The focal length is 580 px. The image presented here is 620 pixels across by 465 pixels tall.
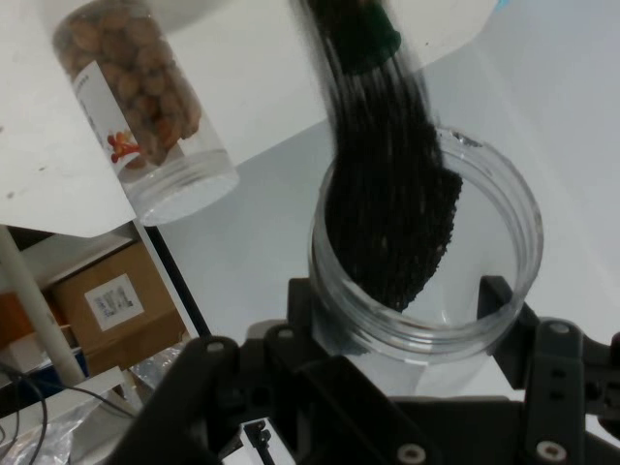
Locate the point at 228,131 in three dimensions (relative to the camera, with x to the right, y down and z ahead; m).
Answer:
(-0.091, -0.111, 0.645)

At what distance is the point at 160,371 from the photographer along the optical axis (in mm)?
1279

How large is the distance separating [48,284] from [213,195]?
106.5 centimetres

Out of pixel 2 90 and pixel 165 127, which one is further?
pixel 2 90

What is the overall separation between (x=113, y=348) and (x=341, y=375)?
126.7 centimetres

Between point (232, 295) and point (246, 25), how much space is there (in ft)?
2.41

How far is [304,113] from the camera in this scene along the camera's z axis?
0.73 metres

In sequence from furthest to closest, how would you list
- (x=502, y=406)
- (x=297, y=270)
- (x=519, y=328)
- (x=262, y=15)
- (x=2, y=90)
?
(x=297, y=270)
(x=262, y=15)
(x=2, y=90)
(x=519, y=328)
(x=502, y=406)

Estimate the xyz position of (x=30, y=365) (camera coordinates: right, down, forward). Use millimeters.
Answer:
(-539, 258, 1140)

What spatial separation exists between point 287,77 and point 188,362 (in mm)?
484

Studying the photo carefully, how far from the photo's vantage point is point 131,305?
4.247 feet

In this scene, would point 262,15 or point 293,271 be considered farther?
point 293,271

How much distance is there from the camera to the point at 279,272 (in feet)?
3.62

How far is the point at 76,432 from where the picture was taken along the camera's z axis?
1.08 meters

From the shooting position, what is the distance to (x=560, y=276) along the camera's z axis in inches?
41.28

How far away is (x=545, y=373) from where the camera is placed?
0.12 meters

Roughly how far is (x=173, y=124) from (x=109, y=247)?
1.01 meters

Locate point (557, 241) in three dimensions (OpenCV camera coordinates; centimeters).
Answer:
(43.9, 1.8, 105.1)

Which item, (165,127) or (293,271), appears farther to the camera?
(293,271)

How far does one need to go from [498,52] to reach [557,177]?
0.804 feet

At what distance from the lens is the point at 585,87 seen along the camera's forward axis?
0.96m

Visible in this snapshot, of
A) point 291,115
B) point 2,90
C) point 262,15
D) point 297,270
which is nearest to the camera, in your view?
point 2,90

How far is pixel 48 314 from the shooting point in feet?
3.64
